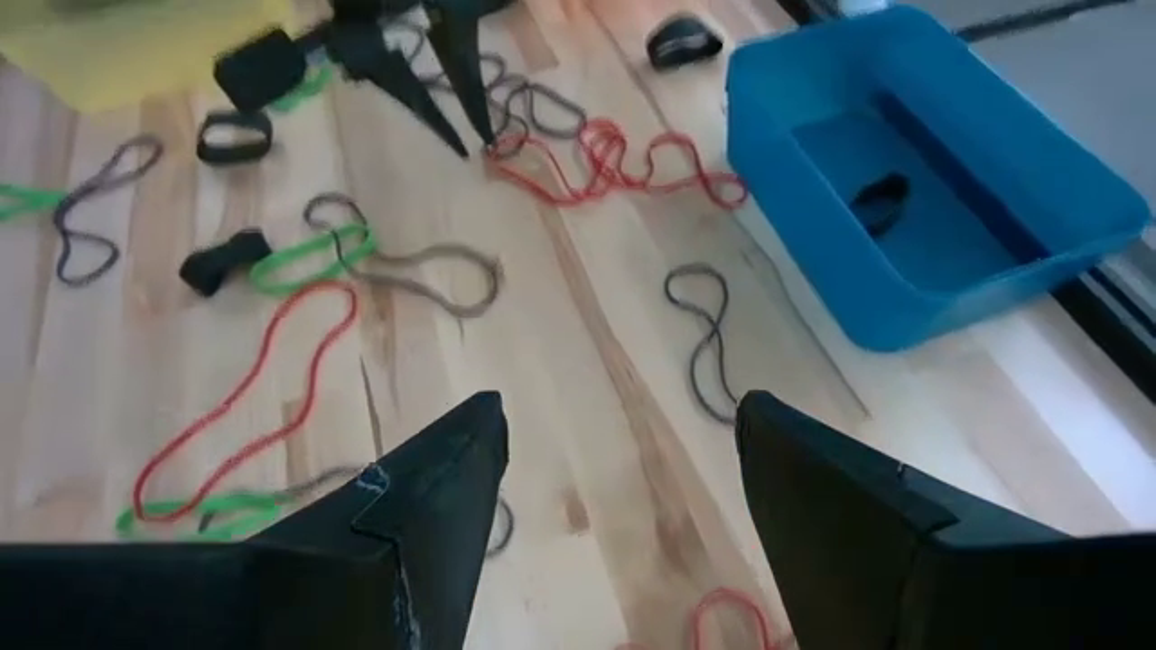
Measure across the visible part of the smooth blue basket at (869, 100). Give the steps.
Physical span ≈ 13.7 cm
Opposite edges: (786, 244), (1016, 91)
Apparent span = sqrt((1016 - 786)^2 + (244 - 91)^2) = 276 px
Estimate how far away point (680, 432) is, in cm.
28.3
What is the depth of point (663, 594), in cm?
24.6
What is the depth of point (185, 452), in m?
0.290
